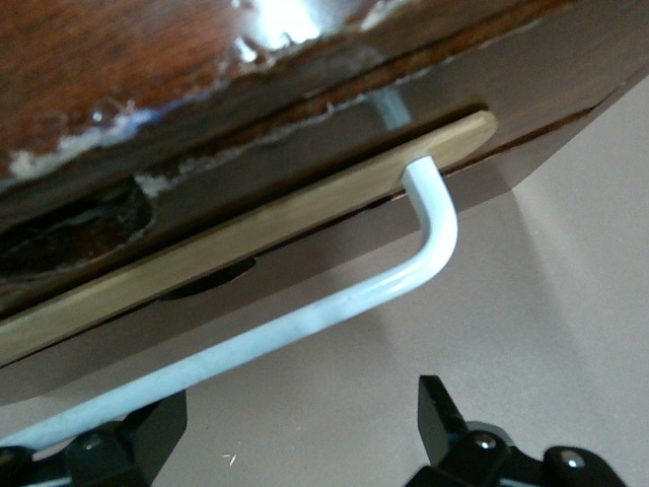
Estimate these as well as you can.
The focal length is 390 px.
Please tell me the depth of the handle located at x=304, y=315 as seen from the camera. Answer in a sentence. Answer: The distance from the camera to the handle located at x=304, y=315 is 10.4 centimetres.
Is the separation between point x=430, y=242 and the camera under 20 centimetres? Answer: yes
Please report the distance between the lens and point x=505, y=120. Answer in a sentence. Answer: The z-distance from the camera to point x=505, y=120 is 11.4 centimetres.
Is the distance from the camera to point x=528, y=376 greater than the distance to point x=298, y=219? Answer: yes
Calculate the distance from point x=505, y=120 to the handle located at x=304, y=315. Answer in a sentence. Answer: distance from point x=505, y=120 to the handle located at x=304, y=315 is roughly 8.0 centimetres
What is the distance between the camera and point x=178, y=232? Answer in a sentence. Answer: Point x=178, y=232 lies at roughly 9.5 centimetres from the camera.
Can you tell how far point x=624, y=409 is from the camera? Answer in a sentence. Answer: Along the camera's viewing axis, point x=624, y=409 is 23.1 centimetres out.
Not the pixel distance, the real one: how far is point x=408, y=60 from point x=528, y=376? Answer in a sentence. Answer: The distance separating point x=408, y=60 and point x=528, y=376 is roughly 23.2 centimetres.
